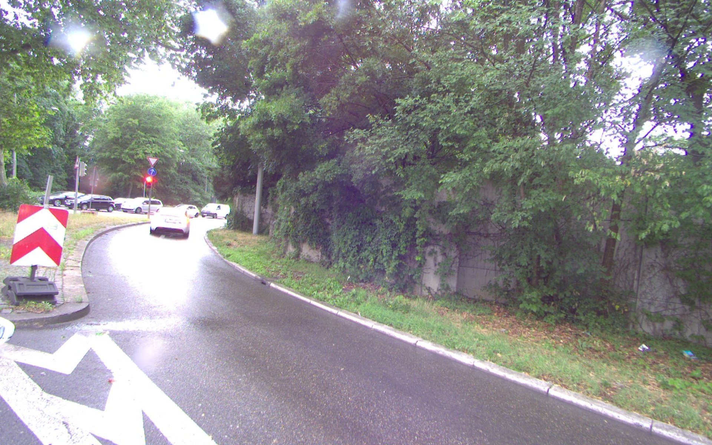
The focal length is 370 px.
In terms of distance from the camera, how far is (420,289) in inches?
375

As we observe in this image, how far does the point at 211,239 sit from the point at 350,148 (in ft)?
40.2

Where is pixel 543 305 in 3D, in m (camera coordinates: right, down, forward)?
(3.91, 1.48, 7.68)

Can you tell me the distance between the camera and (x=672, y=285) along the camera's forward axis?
23.7ft

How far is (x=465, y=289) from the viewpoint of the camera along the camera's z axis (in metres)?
10.2

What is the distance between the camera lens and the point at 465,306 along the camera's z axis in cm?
846

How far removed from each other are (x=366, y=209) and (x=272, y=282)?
3143 mm

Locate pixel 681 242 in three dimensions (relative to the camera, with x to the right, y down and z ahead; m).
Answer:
(6.36, 0.19, 7.18)

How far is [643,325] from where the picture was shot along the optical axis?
734 cm

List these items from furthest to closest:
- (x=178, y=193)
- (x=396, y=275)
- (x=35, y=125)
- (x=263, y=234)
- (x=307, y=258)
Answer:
(x=178, y=193), (x=263, y=234), (x=35, y=125), (x=307, y=258), (x=396, y=275)

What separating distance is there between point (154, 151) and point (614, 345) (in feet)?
196

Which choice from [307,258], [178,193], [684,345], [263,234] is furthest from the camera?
[178,193]

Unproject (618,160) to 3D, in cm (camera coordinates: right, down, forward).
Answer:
(366, -97, 512)

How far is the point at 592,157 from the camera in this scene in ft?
17.3

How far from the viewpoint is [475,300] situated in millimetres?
9727

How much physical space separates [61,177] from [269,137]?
188 ft

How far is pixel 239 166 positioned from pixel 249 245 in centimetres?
897

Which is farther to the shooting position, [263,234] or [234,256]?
[263,234]

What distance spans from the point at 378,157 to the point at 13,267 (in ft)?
22.2

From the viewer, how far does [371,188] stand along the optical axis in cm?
851

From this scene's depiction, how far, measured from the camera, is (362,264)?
1040cm

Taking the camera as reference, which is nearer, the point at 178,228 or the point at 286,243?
the point at 286,243

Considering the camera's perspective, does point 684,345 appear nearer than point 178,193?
Yes
